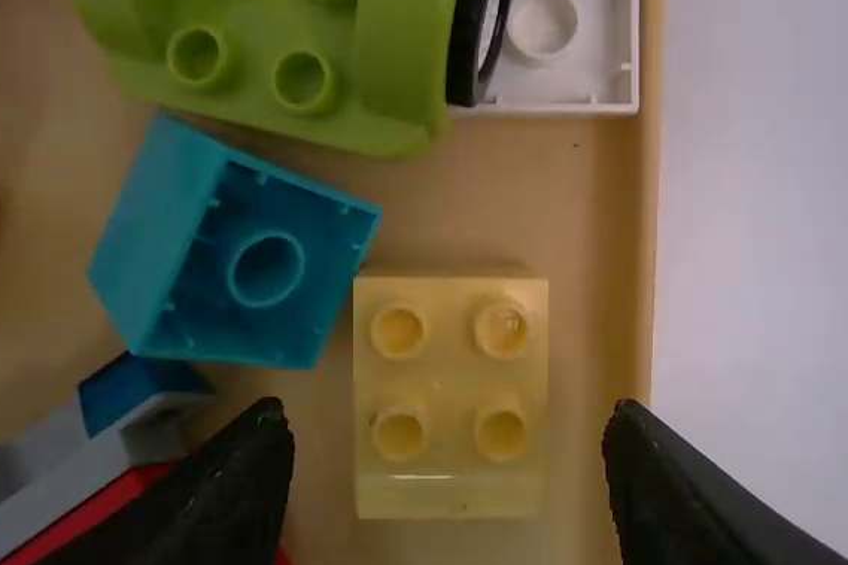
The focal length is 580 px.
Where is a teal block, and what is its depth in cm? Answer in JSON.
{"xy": [160, 246], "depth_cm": 8.6}
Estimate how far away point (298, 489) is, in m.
0.115
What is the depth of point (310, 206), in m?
0.096
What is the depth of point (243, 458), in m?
0.073
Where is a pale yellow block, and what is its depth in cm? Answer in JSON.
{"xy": [452, 371], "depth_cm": 9.6}
